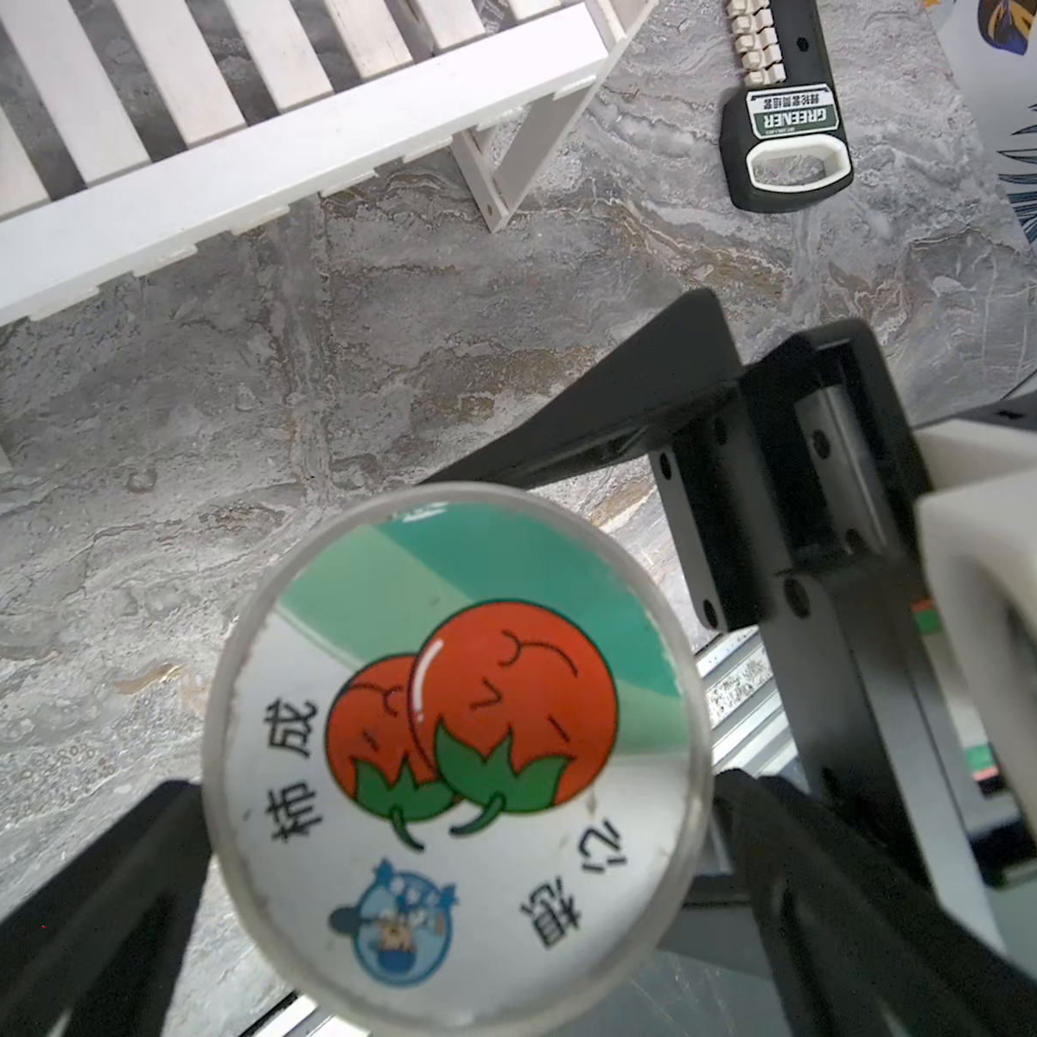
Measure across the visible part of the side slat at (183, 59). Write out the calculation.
Real span ≈ 1.9 cm
Endpoints: (152, 76), (208, 47)
Apparent span = sqrt((208 - 152)^2 + (76 - 47)^2) = 63 px
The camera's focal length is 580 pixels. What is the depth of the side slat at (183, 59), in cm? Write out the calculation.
Depth = focal length * real span / apparent span = 580 * 1.9 / 63 = 17.5 cm
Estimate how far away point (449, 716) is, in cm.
9.4
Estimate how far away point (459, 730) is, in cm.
9.4
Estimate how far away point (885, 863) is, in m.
0.07
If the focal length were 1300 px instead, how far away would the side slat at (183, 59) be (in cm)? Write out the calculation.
Depth = focal length * real span / apparent span = 1300 * 1.9 / 63 = 39.2 cm
